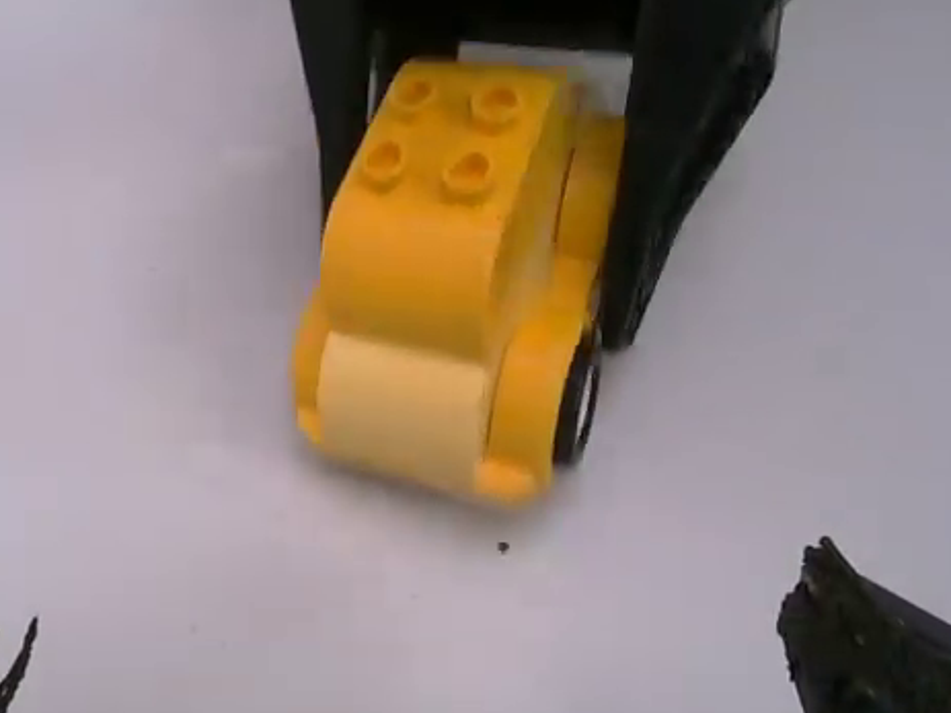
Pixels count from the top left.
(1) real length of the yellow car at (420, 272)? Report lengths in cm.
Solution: Around 8.1 cm.
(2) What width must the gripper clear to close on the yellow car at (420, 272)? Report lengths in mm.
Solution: Around 55 mm.
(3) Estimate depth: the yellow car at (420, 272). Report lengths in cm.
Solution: Around 13.6 cm.
